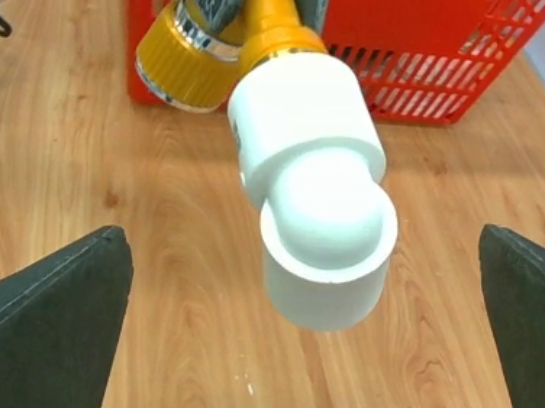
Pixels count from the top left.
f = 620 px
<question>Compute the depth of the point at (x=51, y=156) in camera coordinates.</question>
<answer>55.1 cm</answer>
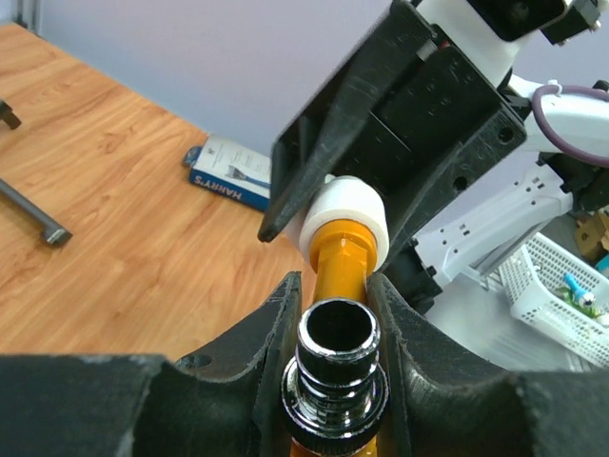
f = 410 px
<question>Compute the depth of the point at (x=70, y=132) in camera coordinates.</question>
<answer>62.6 cm</answer>
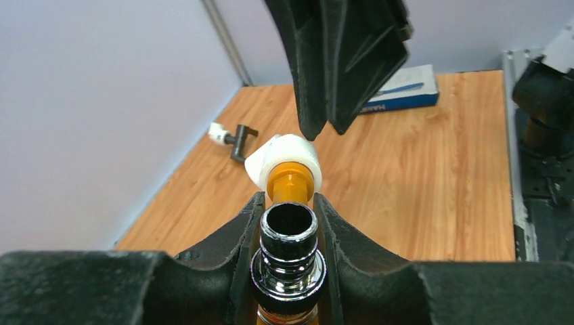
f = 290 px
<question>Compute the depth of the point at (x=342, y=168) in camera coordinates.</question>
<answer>57.6 cm</answer>
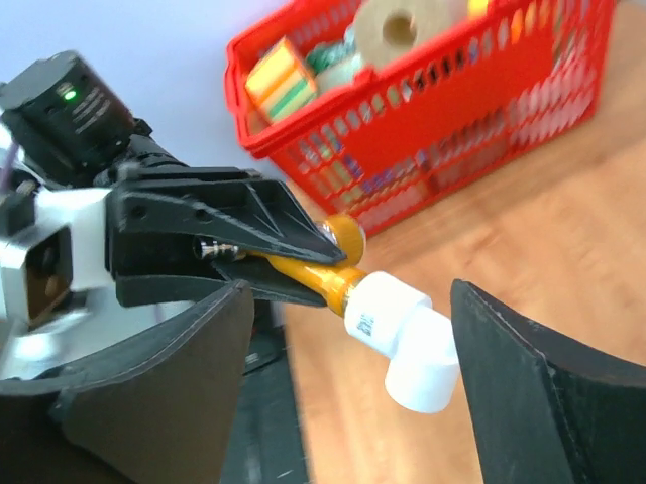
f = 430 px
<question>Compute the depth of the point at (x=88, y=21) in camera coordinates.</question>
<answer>62.8 cm</answer>
